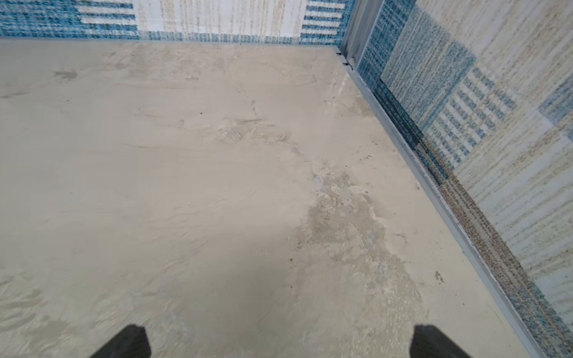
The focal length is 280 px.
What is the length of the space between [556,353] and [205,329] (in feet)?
1.068

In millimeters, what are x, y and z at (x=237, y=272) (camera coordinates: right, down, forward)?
(-40, 71, 226)

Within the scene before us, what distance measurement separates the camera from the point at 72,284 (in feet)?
0.642

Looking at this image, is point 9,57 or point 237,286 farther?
point 9,57

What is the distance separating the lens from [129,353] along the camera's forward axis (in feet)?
0.273

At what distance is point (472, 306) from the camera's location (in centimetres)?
24.7

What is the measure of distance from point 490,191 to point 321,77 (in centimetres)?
25.3

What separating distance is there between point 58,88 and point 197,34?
0.212m

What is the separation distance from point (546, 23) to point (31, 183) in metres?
0.468

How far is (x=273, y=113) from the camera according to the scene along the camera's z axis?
352 mm

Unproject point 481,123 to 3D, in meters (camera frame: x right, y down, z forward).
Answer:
(0.219, -0.058, 0.324)

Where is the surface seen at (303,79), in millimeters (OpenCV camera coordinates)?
(23, -132, 405)

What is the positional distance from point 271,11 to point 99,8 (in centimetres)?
24.3

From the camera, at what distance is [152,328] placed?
0.191m

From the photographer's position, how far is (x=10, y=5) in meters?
0.349

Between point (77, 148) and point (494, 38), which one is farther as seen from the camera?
point (494, 38)

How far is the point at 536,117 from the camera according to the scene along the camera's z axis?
270 mm

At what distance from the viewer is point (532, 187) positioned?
0.907 ft

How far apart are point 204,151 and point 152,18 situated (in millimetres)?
247

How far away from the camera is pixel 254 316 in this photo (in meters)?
0.210

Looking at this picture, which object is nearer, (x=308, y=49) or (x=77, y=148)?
(x=77, y=148)

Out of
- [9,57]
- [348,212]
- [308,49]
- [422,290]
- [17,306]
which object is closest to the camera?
[17,306]

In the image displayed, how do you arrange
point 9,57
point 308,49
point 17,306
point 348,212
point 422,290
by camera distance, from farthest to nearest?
1. point 308,49
2. point 9,57
3. point 348,212
4. point 422,290
5. point 17,306
